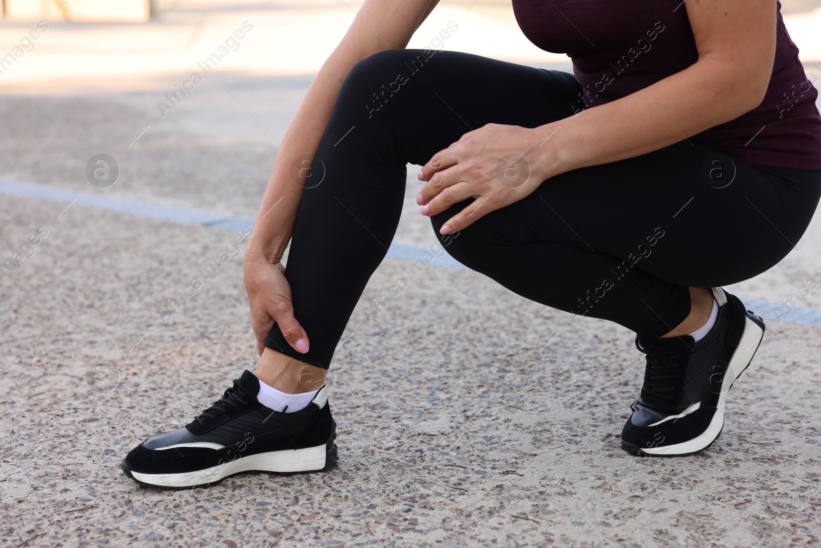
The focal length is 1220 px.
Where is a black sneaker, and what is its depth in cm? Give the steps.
Pixel: (237, 441)
Opposite edges: (122, 463), (336, 423)
Size in the image = sqrt((336 - 122)**2 + (463 - 423)**2) = 218 px
Real size ~ 26.0 cm
Depth = focal length * real size / size in the image = 1220 * 26.0 / 218 = 145.5 cm
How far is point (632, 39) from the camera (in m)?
1.406
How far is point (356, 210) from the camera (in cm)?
143.0
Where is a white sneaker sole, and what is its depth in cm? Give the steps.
Pixel: (244, 464)
Opposite edges: (135, 479), (324, 456)
Size in the image = sqrt((324 - 135)**2 + (479 - 456)**2) = 190 px
Real size ~ 23.2 cm
Depth = focal length * real size / size in the image = 1220 * 23.2 / 190 = 149.0 cm
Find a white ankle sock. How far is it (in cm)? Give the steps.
Pixel: (283, 398)
Opposite edges: (257, 395), (310, 402)
Size in the image = sqrt((310 - 257)**2 + (402 - 395)**2) = 53 px
Real size ~ 6.4 cm
Depth = focal length * real size / size in the image = 1220 * 6.4 / 53 = 147.3 cm
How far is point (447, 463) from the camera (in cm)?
152.6
